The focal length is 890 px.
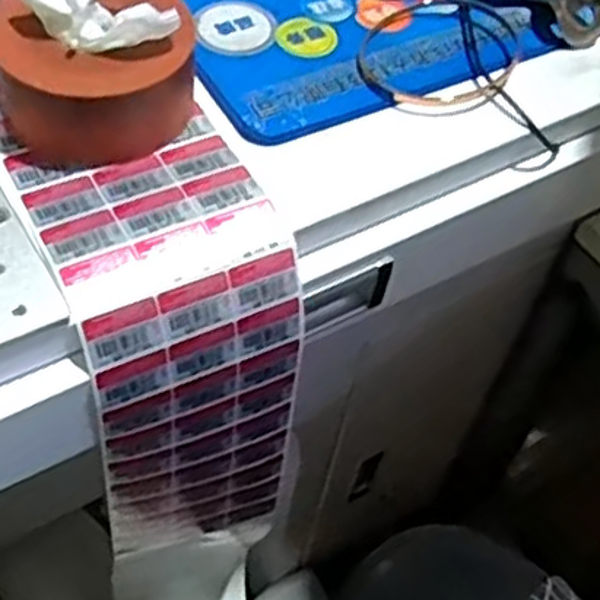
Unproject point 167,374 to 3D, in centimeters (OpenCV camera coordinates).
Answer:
(-6.2, 3.5, 41.5)

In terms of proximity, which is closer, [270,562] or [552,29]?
[552,29]

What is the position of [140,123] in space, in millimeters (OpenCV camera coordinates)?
(-77, -85, 425)

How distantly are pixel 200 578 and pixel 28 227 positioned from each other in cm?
41.8

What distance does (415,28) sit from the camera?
1.693 ft

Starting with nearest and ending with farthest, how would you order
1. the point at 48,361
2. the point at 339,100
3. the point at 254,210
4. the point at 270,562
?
the point at 48,361 → the point at 254,210 → the point at 339,100 → the point at 270,562

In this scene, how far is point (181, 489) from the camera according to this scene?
0.503m

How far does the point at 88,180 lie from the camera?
16.68 inches

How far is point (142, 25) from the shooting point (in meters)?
0.404

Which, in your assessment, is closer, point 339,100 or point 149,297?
point 149,297

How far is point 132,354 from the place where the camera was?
1.300 ft

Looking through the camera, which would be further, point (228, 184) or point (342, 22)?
point (342, 22)

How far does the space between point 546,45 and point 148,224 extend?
264mm

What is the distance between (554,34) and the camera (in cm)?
52.4

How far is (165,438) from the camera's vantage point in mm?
451

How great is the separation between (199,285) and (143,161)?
0.077 meters

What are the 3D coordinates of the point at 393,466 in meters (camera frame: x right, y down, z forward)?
(0.085, 0.152, 0.820)

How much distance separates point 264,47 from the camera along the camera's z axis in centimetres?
50.0

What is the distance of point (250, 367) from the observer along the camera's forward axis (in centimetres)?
44.4

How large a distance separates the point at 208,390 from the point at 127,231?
0.294ft

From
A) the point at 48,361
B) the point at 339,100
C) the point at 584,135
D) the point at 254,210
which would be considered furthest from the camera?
the point at 584,135

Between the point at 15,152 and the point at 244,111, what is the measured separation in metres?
0.118
